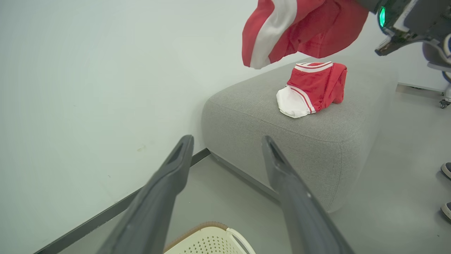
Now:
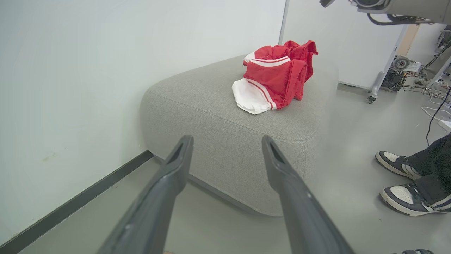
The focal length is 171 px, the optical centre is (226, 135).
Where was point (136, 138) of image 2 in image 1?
[197, 138]
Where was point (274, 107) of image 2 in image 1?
[313, 111]
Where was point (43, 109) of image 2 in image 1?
[140, 114]
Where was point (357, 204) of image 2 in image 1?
[412, 216]
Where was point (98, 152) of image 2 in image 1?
[170, 147]
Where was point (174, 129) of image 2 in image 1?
[227, 131]
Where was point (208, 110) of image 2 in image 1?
[255, 116]
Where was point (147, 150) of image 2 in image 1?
[206, 148]
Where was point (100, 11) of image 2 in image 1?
[178, 44]
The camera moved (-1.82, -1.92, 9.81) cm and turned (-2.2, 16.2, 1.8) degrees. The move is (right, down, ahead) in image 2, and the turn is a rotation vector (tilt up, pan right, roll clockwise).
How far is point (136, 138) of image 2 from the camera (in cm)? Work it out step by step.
In image 1: (197, 138)
Lens distortion: small
Without the rotation = (197, 138) rotated by (2.2, -16.2, -1.8) degrees = (143, 133)
Parallax in x = 143 - 136 = 7 px, too small to triangulate
Depth by eye ≈ 65.6 cm
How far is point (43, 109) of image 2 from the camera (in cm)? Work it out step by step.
In image 1: (140, 114)
Lens distortion: too large to triangulate
Depth by eye ≈ 38.5 cm
